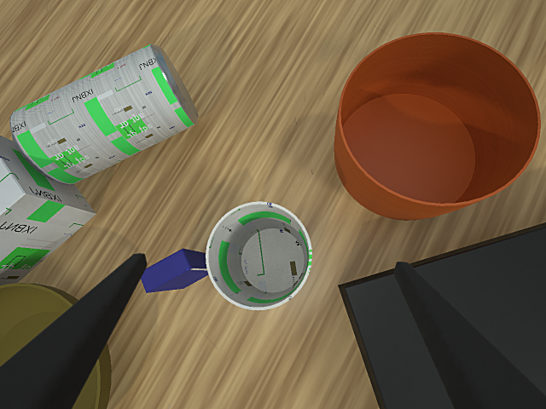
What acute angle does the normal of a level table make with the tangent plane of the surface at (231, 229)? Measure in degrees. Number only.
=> 2
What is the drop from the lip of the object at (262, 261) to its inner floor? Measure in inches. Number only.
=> 2.8
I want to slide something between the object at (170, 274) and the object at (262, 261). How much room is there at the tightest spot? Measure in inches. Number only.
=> 0.6
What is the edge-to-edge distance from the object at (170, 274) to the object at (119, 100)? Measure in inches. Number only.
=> 3.8
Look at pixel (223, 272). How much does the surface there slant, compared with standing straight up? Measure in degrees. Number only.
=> 2
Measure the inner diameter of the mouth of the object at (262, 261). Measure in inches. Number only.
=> 2.2
